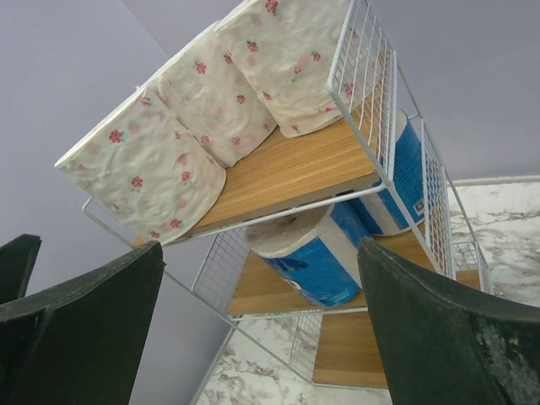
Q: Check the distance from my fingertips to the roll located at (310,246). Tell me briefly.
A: I estimate 6.4in.
